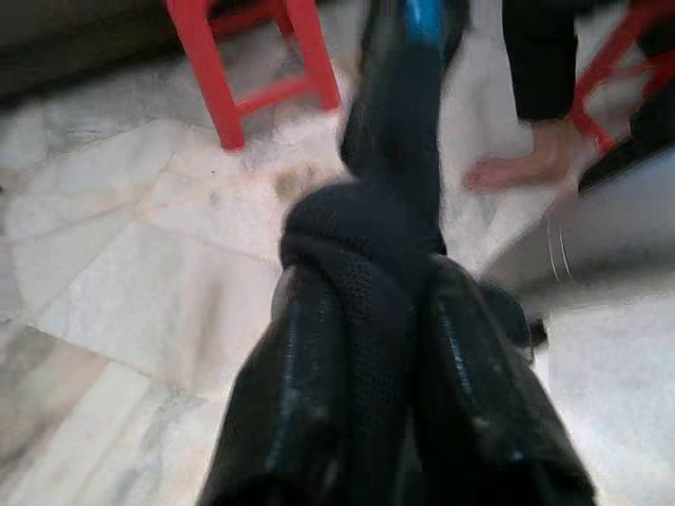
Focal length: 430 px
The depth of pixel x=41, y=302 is 95.6 centimeters.
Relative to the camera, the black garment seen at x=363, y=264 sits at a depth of 7.3 centimeters.
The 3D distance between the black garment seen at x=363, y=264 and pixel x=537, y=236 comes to 33.2 centimeters.
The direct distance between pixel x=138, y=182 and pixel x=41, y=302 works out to 34.8 centimeters.
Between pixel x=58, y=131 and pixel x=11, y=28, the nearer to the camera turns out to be pixel x=11, y=28.
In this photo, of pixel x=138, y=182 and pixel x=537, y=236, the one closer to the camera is pixel x=537, y=236.
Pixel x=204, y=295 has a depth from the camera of 92.1 centimeters.
